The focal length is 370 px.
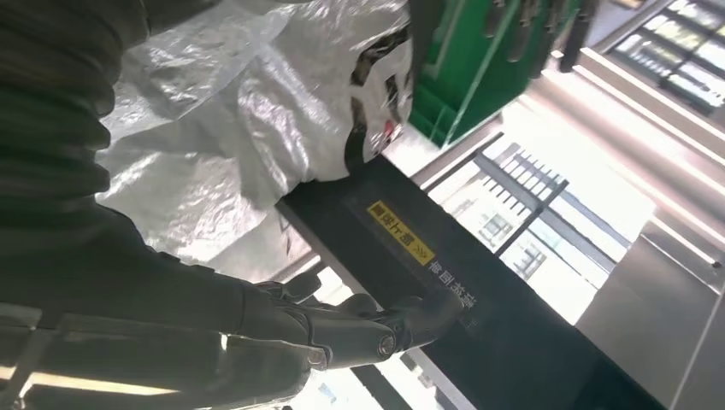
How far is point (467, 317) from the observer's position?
0.378 m

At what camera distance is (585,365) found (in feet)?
1.214

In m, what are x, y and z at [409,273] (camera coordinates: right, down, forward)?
(0.051, 0.068, 0.393)

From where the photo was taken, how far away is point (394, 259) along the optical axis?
1.311ft

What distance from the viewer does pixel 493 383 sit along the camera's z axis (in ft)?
1.138

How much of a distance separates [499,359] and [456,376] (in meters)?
0.050

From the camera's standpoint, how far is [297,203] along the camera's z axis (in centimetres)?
41.8

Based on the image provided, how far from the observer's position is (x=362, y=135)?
0.377m

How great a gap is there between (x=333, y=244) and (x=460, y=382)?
0.183 m

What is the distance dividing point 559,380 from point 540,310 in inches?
2.74

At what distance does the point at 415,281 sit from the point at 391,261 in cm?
3.2

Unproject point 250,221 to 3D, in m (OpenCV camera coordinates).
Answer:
(-0.102, 0.011, 0.342)

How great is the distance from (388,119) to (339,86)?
0.097m

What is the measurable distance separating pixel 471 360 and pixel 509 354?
4.2cm

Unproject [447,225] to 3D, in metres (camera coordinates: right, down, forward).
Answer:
(0.101, 0.018, 0.433)

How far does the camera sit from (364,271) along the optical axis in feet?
1.271

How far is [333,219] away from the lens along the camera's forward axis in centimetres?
41.4

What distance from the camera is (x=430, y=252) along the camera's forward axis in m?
0.411
